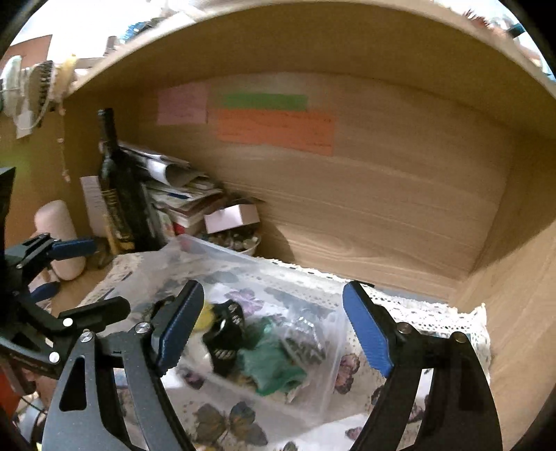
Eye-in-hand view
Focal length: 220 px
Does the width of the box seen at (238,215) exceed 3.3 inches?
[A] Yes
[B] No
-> B
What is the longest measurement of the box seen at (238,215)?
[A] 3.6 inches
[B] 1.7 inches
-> A
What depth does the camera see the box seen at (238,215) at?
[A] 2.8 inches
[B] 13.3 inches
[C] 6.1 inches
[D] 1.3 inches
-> B
